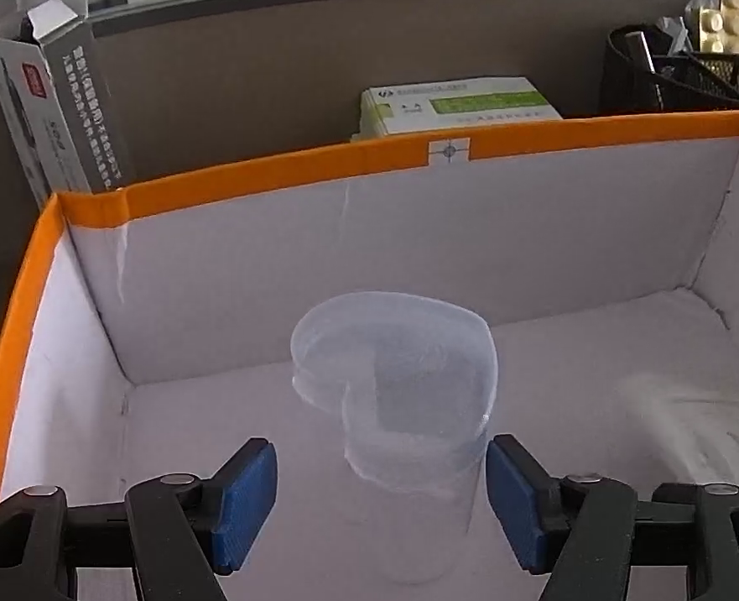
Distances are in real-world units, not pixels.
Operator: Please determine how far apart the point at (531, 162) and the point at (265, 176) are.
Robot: 9.7 centimeters
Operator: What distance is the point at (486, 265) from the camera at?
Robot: 25.2 centimeters
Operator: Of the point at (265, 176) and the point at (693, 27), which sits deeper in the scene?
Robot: The point at (693, 27)
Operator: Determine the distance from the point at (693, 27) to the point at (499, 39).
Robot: 11.8 centimeters
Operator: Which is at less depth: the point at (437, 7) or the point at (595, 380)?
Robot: The point at (595, 380)
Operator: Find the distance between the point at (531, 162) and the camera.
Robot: 22.3 centimeters
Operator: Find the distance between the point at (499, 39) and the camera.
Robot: 31.3 centimeters
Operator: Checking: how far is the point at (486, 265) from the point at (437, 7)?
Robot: 14.5 centimeters
